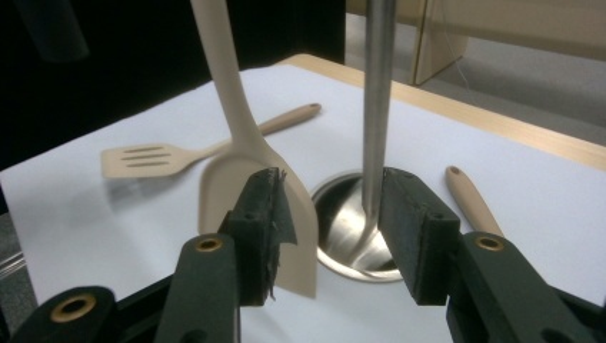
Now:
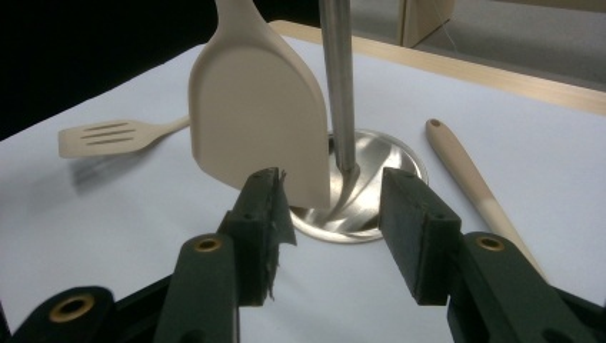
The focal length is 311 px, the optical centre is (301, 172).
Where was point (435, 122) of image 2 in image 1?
[454, 169]
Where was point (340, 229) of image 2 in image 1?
[359, 266]
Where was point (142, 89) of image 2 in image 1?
[174, 113]
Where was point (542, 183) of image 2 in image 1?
[552, 237]
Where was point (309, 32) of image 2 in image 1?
[331, 67]
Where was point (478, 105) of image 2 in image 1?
[492, 154]
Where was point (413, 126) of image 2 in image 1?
[434, 172]
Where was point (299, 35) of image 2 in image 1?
[321, 70]
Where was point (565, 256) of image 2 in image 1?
hidden
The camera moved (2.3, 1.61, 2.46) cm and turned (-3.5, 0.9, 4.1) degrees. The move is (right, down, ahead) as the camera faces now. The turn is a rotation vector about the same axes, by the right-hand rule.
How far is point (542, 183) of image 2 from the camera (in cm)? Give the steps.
In image 1: (552, 237)
Lens distortion: small
With the camera's turn undone = (552, 237) rotated by (3.5, -0.9, -4.1) degrees = (545, 199)
Disparity in y = 199 - 183 = 16 px
Pixels from centre = 199 - 172 = 27 px
Depth = (focal length × move down - pixels from centre × move ahead) / disparity = (311 × 1.61 - 27 × 2.46) / 16 = (500.71 - 66.42) / 16 = 434.29 / 16 = 27.1 cm
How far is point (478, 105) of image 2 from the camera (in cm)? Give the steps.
In image 1: (492, 154)
Lens distortion: small
With the camera's turn undone = (492, 154) rotated by (3.5, -0.9, -4.1) degrees = (484, 122)
Disparity in y = 122 - 105 = 17 px
Pixels from centre = 122 - 172 = -50 px
Depth = (focal length × move down - pixels from centre × move ahead) / disparity = (311 × 1.61 - (-50) × 2.46) / 17 = (500.71 - (-123)) / 17 = 623.71 / 17 = 36.7 cm
